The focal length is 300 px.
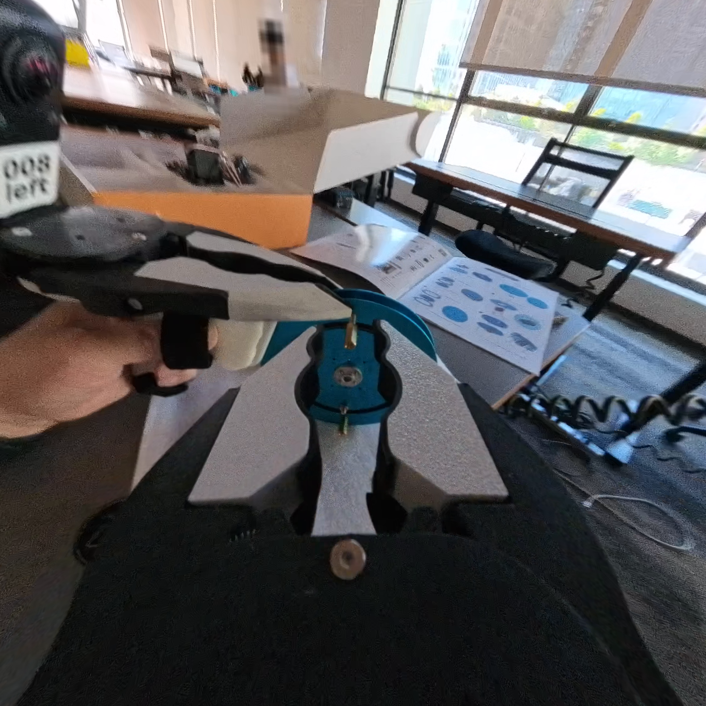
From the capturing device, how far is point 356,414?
0.234 meters

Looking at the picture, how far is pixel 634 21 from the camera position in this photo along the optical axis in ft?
7.182

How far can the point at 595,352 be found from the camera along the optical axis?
1.978 meters

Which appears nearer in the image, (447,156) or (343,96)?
(343,96)

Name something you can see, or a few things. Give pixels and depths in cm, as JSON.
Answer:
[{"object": "brass standoff", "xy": [349, 330], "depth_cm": 16.0}, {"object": "wheel", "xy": [345, 359], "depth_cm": 19.6}]

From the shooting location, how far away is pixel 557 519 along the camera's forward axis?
0.195 ft

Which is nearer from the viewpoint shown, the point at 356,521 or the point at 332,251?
the point at 356,521

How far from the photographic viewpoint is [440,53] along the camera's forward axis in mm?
3230

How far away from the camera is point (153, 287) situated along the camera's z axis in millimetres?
127

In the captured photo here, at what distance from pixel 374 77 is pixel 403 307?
481.2 centimetres

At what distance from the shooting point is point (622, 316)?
2.560m

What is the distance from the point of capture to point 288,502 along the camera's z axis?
0.071m

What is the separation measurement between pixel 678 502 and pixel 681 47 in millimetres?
3049

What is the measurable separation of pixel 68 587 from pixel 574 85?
3.970 metres

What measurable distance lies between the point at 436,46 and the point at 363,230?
4143 millimetres

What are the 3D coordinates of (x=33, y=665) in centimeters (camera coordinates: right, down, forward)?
(-13.2, 12.9, 12.3)

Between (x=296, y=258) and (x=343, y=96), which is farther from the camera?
(x=343, y=96)

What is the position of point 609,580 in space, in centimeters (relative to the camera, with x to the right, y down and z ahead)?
(4.4, 3.9, 5.1)
